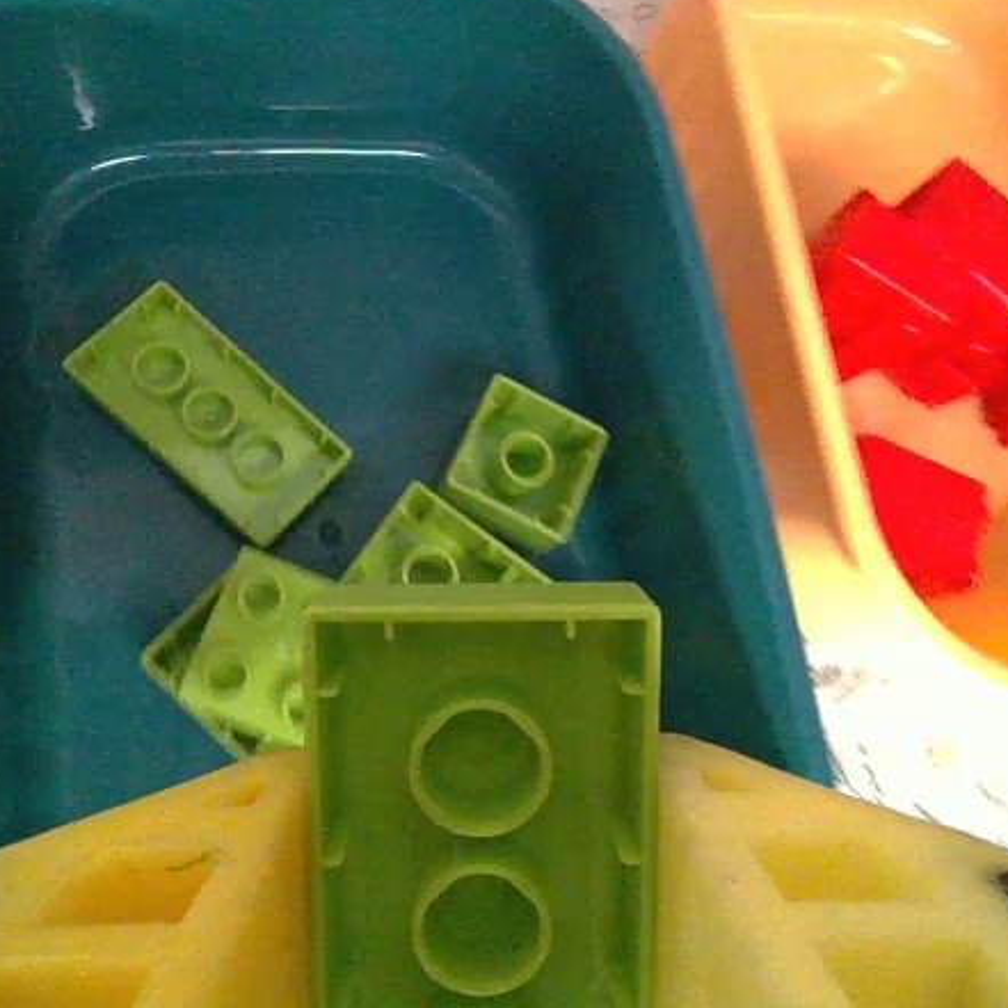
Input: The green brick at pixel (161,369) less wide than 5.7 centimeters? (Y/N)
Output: Y.
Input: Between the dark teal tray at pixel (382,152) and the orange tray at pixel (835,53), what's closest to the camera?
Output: The dark teal tray.
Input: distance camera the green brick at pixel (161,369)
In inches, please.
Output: Approximately 8.4 inches.
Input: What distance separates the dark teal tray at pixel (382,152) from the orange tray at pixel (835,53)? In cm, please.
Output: Approximately 17.3 centimeters.
